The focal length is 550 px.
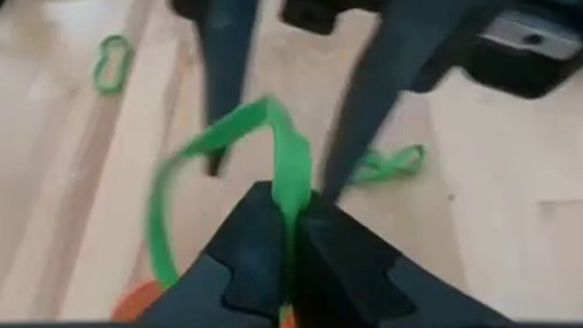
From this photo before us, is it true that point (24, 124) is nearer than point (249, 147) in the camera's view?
No

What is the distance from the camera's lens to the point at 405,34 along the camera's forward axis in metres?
0.15

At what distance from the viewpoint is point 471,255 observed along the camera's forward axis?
1.047 feet

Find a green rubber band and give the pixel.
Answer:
(196, 152)

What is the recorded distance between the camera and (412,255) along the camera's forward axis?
1.061 feet

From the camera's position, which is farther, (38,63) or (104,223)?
(38,63)

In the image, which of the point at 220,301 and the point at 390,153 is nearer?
the point at 220,301

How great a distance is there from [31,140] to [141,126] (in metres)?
0.09

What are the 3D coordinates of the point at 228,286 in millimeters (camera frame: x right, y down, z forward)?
(-8, 14, 67)

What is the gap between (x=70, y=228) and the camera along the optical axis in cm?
36.4

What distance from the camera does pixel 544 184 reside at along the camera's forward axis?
341mm

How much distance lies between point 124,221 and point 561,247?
10.21 inches

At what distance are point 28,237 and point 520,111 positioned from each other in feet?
1.12

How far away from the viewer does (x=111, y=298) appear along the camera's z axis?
0.33 meters

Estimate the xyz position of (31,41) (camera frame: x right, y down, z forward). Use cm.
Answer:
(-25.7, -12.0, 51.0)

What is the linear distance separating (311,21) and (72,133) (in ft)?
0.93

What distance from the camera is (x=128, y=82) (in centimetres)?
45.1

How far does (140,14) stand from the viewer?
0.51m
